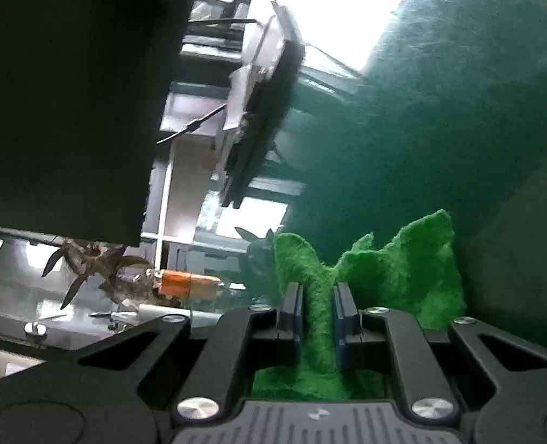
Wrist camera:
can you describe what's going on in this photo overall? a black gripper is at the bottom of the view, with a bright green cloth between its fingers over a dark green surface. the view is tilted, with a big dark panel at the upper left. there's also a leafy plant and an orange object off to the left, with a bright, cluttered background behind.
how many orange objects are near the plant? just one
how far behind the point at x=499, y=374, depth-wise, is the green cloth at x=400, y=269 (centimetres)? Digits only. 6.2
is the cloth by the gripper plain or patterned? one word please plain
